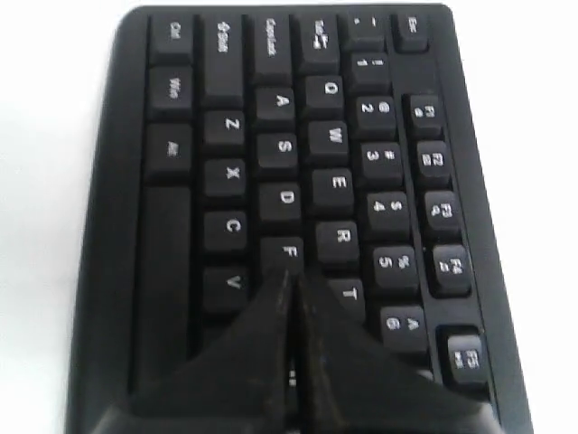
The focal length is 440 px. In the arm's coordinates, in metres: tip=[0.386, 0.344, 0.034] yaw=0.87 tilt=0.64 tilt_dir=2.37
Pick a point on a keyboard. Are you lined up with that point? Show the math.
Keyboard: pixel (293, 137)
Where the gripper would land, going straight down: (287, 324)
Offset right in the picture ≈ 0.002 m
Offset up in the picture ≈ 0.066 m
Picture right, in the arm's axes = (cos(yaw), sin(yaw)) = (cos(0.87), sin(0.87)) = (0.645, 0.764)
Picture up, in the arm's axes = (-sin(yaw), cos(yaw)) = (-0.764, 0.645)
Move = offset right × picture right + offset up × picture up = 0.002 × (0.645, 0.764) + 0.066 × (-0.764, 0.645) = (-0.049, 0.044) m
Target = tip + move = (0.386, 0.344) + (-0.049, 0.044) = (0.337, 0.388) m
Length of the move = √((-0.049)² + 0.044²) = 0.066 m
Lined up (within 0.02 m)? 0.066 ≥ 0.02, so no
